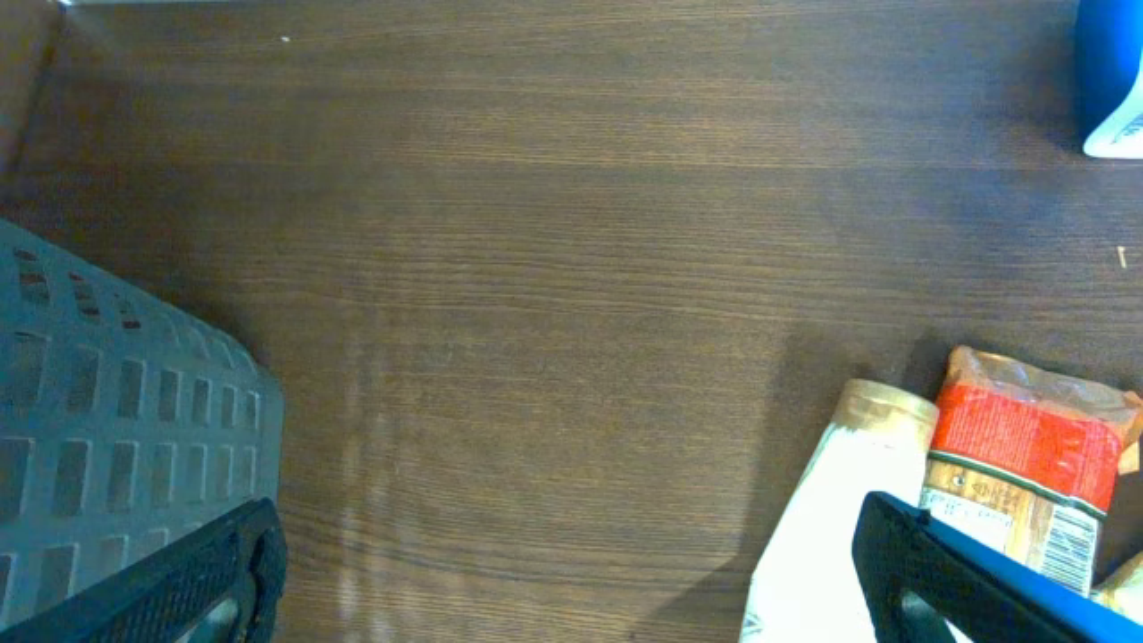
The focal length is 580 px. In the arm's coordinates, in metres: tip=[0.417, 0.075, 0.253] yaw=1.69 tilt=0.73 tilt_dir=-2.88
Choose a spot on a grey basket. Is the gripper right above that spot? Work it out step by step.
Grey basket: pixel (140, 400)
Where the gripper would land: (626, 495)
Offset right in the picture ≈ -0.203 m
Offset up in the picture ≈ 0.038 m
Picture right, in the arm's axes = (cos(yaw), sin(yaw)) = (cos(1.69), sin(1.69)) = (-0.119, 0.993)
Picture up, in the arm's axes = (-sin(yaw), cos(yaw)) = (-0.993, -0.119)
Move = offset right × picture right + offset up × picture up = -0.203 × (-0.119, 0.993) + 0.038 × (-0.993, -0.119) = (-0.014, -0.206) m
New position = tip + move = (0.417, 0.075) + (-0.014, -0.206) = (0.403, -0.131) m
Length of the move = √((-0.014)² + (-0.206)²) = 0.206 m
Lined up (within 0.02 m)? 0.206 ≥ 0.02, so no
